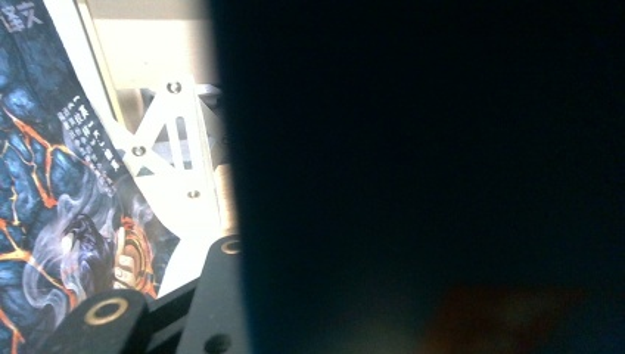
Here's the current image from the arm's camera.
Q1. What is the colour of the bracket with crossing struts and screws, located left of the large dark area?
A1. White or silver

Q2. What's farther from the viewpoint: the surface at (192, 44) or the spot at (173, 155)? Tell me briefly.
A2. the surface at (192, 44)

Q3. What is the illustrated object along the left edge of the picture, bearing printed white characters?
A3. Book

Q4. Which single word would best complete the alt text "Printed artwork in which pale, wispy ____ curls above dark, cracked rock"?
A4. Smoke

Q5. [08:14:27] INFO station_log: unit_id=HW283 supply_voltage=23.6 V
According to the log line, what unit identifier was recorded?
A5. The recorded unit identifier is HW283.

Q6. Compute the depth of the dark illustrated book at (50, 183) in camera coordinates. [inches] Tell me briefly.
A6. About 6.4 inches.

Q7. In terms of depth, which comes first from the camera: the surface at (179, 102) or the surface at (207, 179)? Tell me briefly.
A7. Looks like the surface at (179, 102).

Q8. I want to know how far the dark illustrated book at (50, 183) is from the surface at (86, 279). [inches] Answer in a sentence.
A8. The distance is about 2.2 inches.

